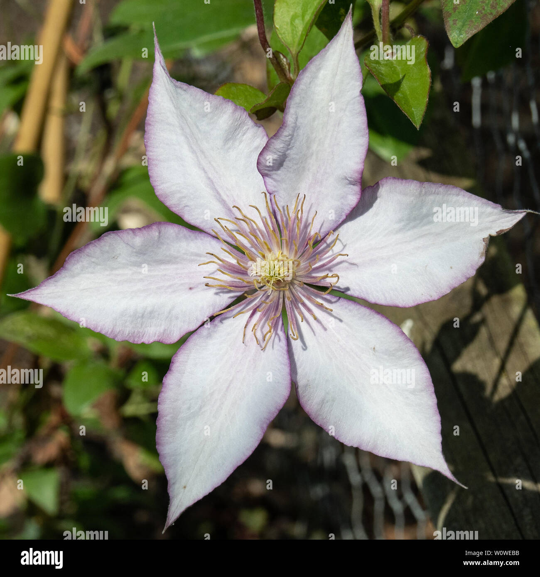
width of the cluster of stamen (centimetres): 4.1
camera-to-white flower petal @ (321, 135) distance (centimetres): 21.7
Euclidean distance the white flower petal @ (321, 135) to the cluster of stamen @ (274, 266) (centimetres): 4.2
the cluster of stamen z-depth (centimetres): 24.0
